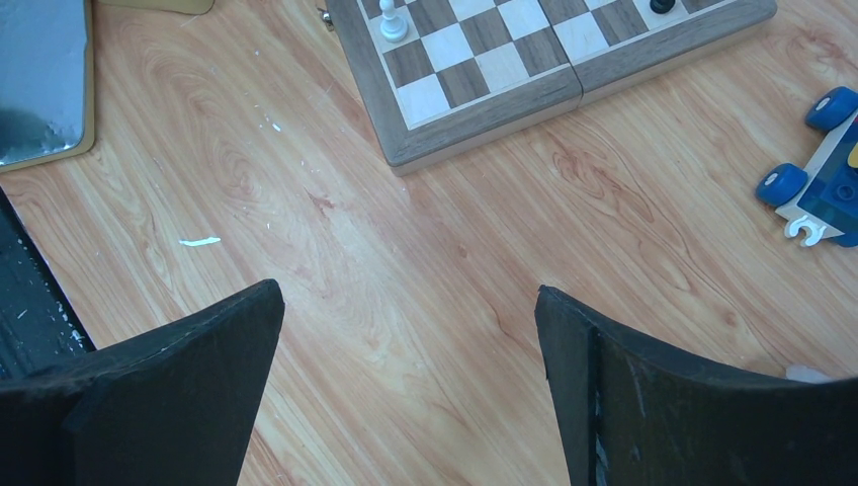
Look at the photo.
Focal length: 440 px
1. Which way should the end effector shift to line up with the board located at (499, 63), left or right?
right
2. Still short of the board located at (499, 63) after the jaws advance 4 inches straight ahead?
Yes
